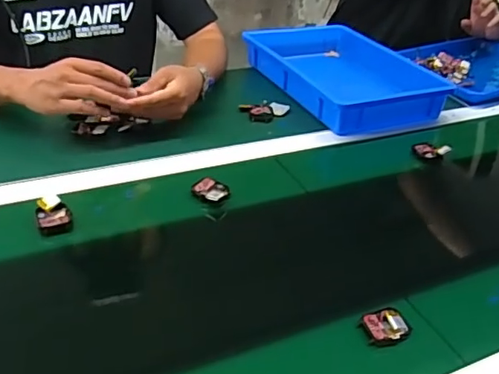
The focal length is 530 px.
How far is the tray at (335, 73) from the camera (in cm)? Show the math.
Endpoints: (247, 30), (424, 124)
Physical size ≈ 37.8 cm
Apparent size = sqrt((424 - 247)^2 + (124 - 30)^2) = 200 px
Distance from the camera = focal length * physical size / apparent size = 530 * 37.8 / 200 = 100.2 cm
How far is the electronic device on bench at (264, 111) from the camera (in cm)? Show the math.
Endpoints: (242, 112), (290, 106)
Physical size ≈ 8.1 cm
Apparent size = sqrt((290 - 242)^2 + (112 - 106)^2) = 48 px
Distance from the camera = focal length * physical size / apparent size = 530 * 8.1 / 48 = 89.4 cm
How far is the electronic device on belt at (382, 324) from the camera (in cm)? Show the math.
Endpoints: (365, 333), (405, 320)
Physical size ≈ 4.1 cm
Apparent size = sqrt((405 - 365)^2 + (333 - 320)^2) = 42 px
Distance from the camera = focal length * physical size / apparent size = 530 * 4.1 / 42 = 51.7 cm
